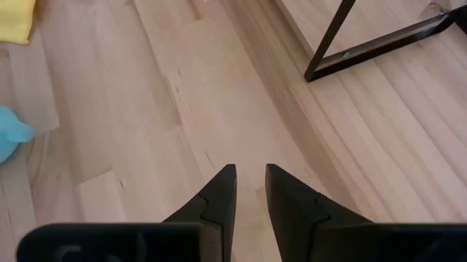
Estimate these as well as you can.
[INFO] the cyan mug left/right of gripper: left
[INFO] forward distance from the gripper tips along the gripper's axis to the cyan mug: 134 mm
